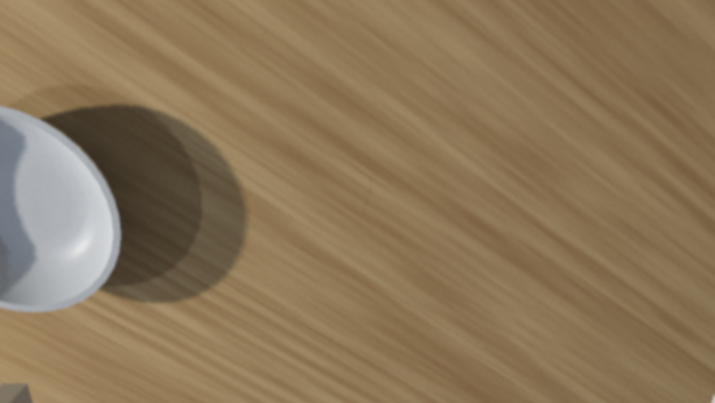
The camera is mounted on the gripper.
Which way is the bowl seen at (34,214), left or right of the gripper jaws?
left
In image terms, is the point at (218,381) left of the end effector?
yes
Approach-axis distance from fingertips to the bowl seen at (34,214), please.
approximately 16.5 centimetres
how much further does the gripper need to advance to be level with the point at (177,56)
approximately 16.9 centimetres
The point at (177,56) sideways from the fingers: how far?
left 7.6 centimetres
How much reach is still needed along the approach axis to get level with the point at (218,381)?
approximately 17.1 centimetres
